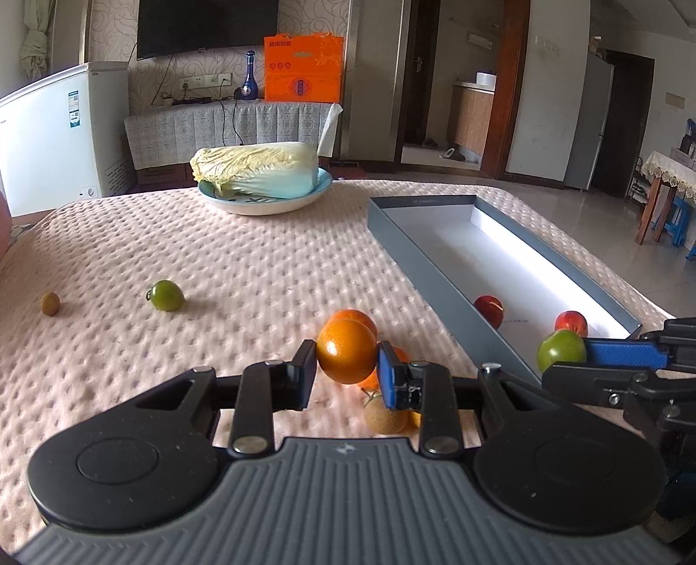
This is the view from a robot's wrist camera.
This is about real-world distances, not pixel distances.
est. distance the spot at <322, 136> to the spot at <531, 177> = 2.0 m
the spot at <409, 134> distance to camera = 3.3 m
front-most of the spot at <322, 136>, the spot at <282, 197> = The spot at <282, 197>
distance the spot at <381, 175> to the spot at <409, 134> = 1.4 m
